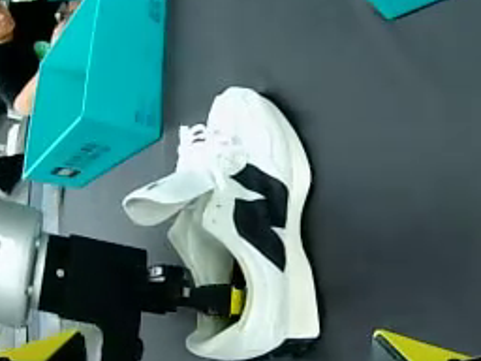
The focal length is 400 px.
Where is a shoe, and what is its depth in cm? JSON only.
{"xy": [241, 181], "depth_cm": 36.9}
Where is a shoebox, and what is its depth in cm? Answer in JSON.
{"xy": [98, 102], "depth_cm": 55.6}
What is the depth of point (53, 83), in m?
0.876
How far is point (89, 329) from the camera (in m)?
0.271
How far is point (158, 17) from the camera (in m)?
0.675
